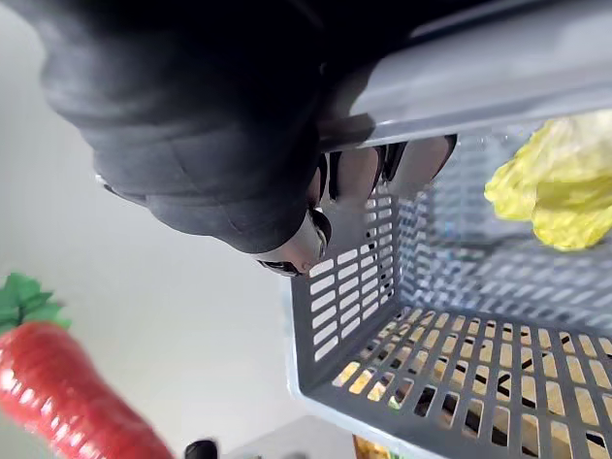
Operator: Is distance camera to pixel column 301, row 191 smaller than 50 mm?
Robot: No
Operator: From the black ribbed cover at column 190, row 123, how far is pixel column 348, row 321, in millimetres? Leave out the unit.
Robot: 265
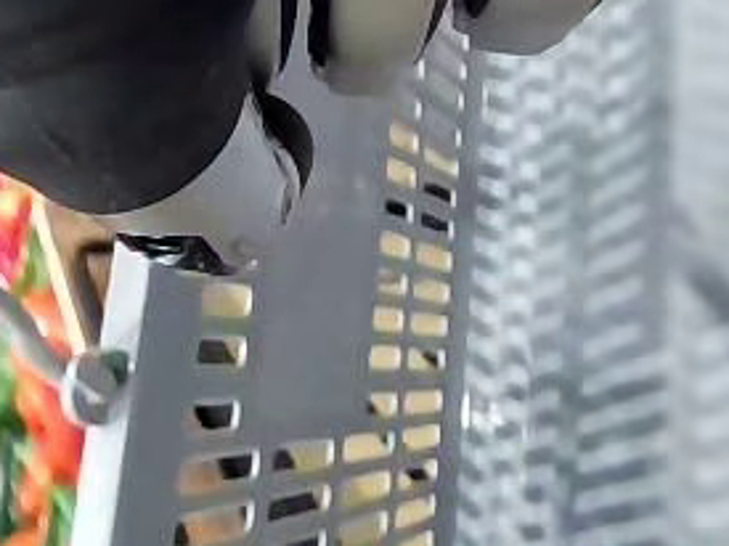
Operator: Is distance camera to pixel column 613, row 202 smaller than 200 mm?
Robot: No
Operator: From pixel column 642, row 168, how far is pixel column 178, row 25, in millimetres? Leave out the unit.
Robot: 263
